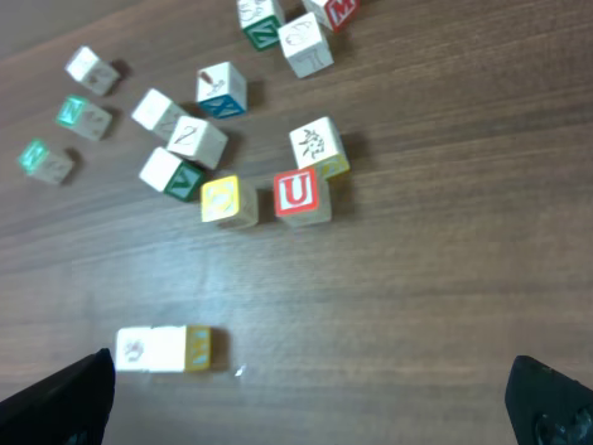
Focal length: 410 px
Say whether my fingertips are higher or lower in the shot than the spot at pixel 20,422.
higher
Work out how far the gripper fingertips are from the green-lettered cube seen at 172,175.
257 millimetres
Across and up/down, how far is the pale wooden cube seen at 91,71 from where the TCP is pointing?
214 millimetres left, 45 millimetres up
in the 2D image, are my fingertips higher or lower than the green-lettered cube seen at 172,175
lower
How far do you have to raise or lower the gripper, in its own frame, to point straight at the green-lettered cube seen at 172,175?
25 millimetres down
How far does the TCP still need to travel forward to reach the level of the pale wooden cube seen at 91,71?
346 millimetres
